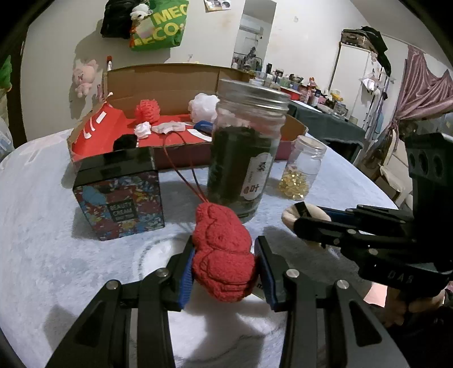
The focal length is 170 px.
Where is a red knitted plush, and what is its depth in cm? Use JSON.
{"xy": [224, 261], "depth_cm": 8.9}
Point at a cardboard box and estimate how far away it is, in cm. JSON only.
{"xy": [172, 85], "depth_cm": 34.3}
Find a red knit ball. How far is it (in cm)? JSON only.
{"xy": [147, 110], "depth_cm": 28.8}
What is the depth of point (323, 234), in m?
0.112
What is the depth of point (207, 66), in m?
0.340
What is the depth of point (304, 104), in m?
1.001
